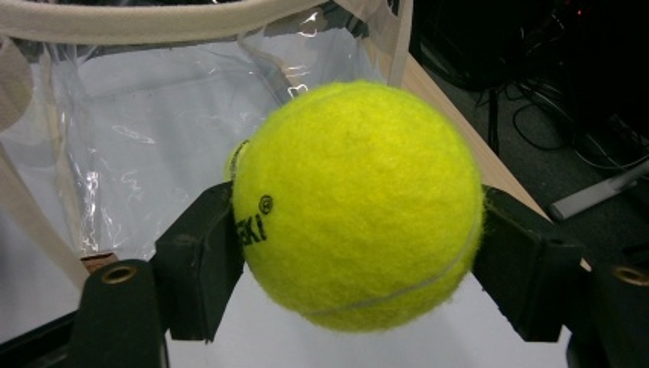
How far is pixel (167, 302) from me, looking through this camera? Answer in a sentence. The camera is separated from pixel (167, 302) by 6.9 cm.
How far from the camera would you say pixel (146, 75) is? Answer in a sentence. The depth of pixel (146, 75) is 36.0 cm.
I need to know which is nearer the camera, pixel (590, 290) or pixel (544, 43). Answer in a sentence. In this photo, of pixel (590, 290) and pixel (544, 43), the one closer to the camera is pixel (590, 290).
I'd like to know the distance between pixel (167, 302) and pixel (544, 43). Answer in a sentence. The 3D distance between pixel (167, 302) and pixel (544, 43) comes to 194.8 cm.
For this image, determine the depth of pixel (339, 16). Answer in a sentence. Measured from the camera, pixel (339, 16) is 49.0 cm away.
